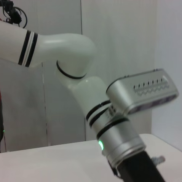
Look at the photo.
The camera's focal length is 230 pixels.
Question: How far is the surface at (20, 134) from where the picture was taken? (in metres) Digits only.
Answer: 1.81

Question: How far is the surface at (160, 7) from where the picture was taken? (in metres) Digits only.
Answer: 0.75

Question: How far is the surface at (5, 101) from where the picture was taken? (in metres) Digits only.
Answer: 1.73

